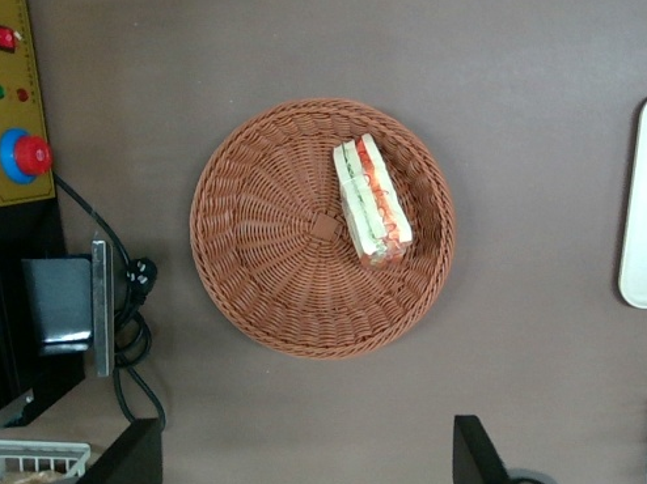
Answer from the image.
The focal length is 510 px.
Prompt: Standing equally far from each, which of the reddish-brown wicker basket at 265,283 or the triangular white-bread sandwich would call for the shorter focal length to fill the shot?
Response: the reddish-brown wicker basket

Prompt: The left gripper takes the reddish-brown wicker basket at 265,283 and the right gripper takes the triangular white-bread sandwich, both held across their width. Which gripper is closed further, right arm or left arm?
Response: right arm

